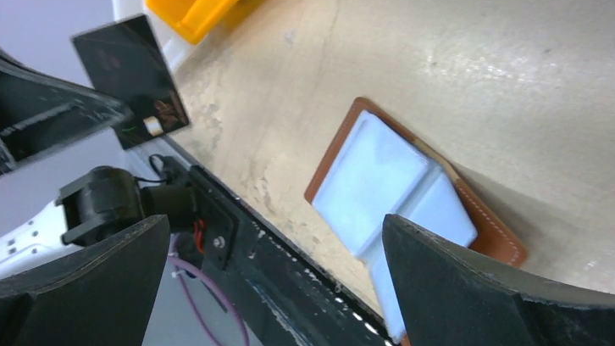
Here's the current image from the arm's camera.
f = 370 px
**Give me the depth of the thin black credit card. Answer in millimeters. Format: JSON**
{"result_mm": 251}

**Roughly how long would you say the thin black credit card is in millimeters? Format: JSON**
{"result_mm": 81}

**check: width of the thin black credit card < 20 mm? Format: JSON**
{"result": false}

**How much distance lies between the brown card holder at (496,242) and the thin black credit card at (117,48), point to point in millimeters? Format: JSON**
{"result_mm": 267}

